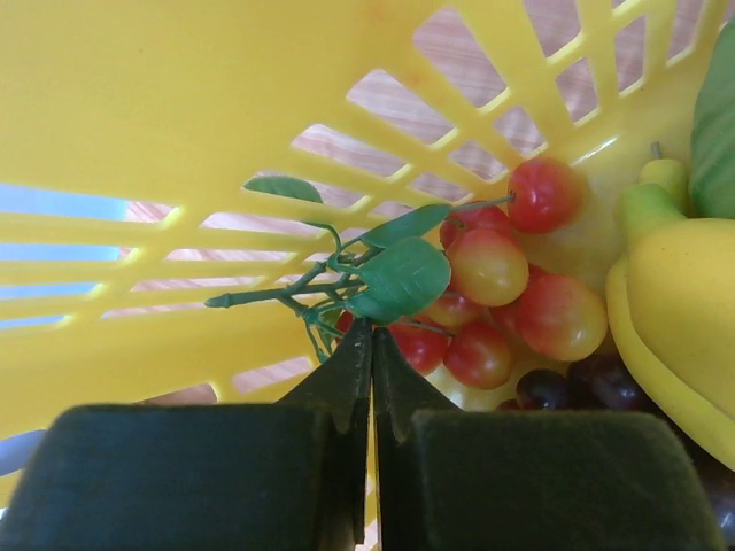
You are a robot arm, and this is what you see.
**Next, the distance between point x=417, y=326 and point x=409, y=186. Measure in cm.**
4.8 cm.

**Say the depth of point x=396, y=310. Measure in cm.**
12.6 cm.

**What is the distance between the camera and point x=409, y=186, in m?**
0.132 m.

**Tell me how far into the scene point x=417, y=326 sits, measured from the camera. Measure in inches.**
6.0 in.

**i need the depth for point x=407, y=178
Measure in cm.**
12.3 cm.

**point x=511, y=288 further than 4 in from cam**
Yes.

